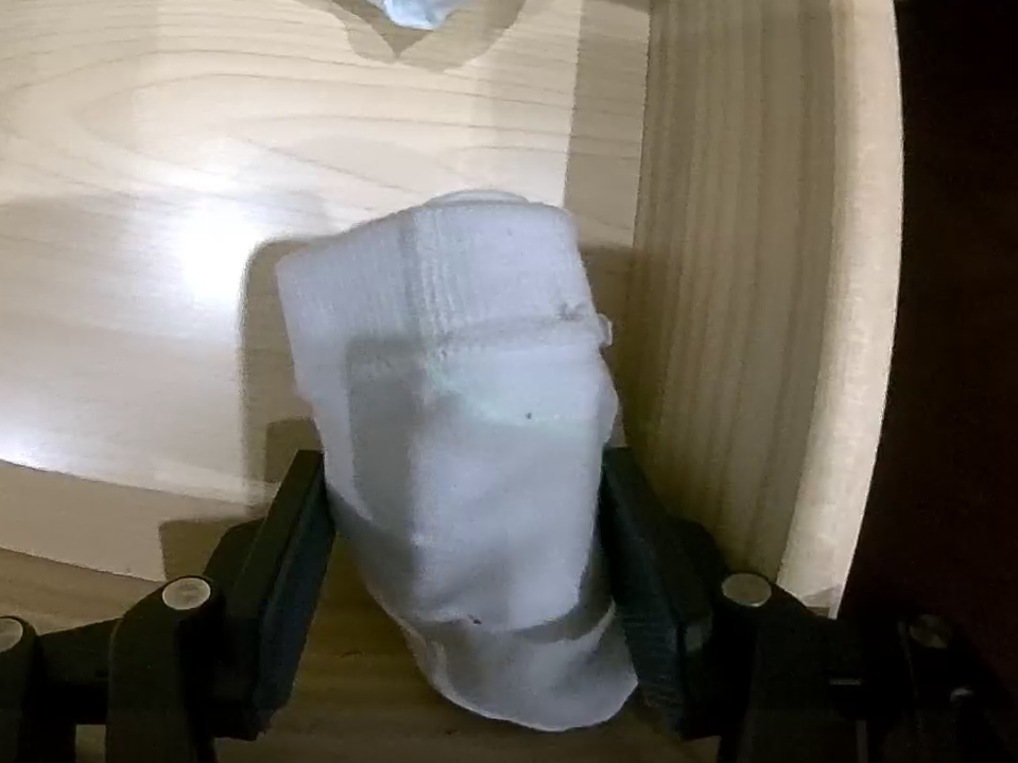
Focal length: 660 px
### How wide is the white ribbed fabric roll at (448, 334), for grasping purposes?
Options: 2.5 cm | 4.1 cm
4.1 cm

